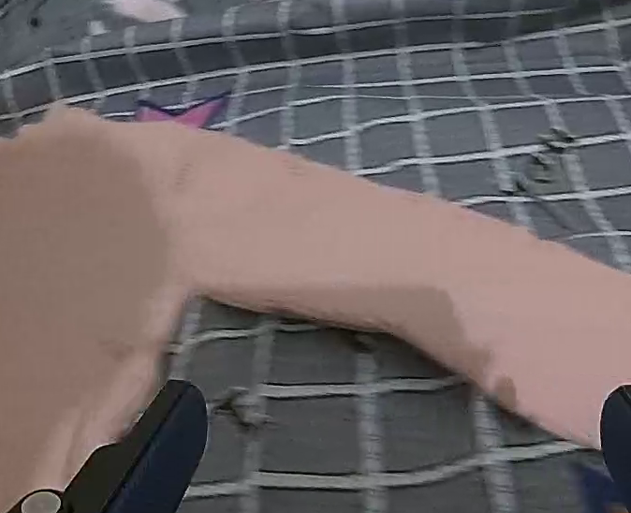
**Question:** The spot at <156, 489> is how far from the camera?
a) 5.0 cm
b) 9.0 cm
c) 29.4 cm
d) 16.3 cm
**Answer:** b)

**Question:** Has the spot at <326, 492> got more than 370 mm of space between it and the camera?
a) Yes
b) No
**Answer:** b)

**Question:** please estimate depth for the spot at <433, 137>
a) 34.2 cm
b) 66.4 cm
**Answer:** a)

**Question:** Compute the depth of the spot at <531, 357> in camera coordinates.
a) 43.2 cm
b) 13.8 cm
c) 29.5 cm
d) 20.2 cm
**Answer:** d)

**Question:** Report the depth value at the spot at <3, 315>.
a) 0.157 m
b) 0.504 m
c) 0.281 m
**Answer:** c)

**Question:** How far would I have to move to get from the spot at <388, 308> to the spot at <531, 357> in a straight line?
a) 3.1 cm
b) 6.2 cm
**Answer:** b)

